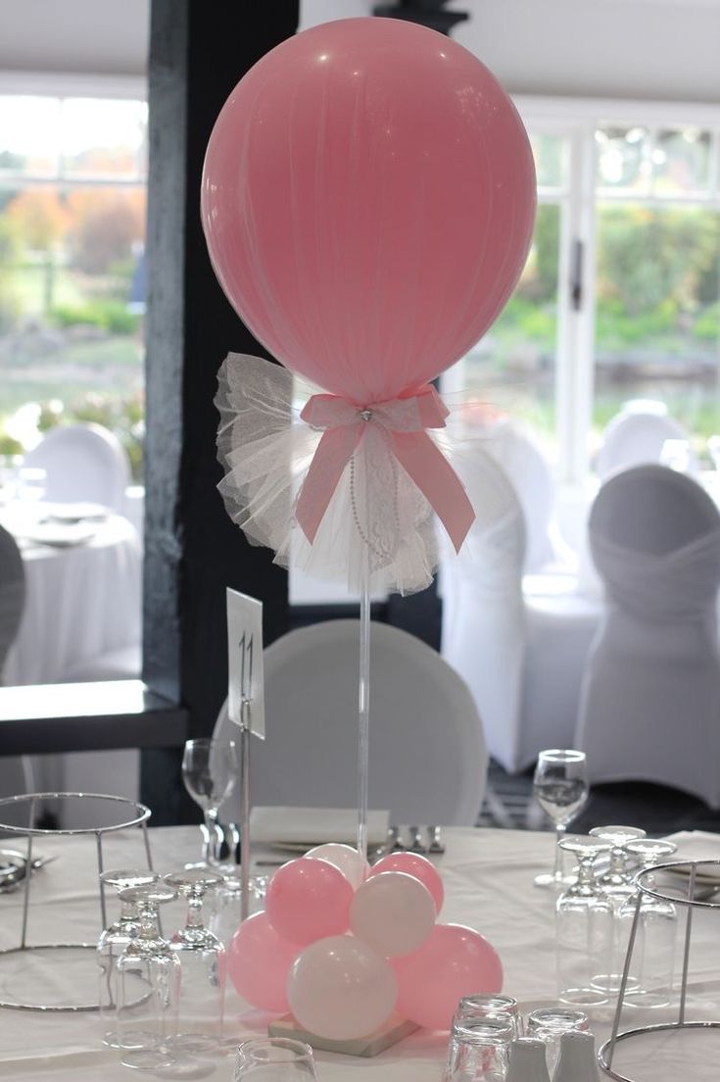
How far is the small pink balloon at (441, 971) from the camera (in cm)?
263.2
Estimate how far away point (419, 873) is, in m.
2.773
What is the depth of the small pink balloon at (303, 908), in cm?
261.8
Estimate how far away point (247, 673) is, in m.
2.865
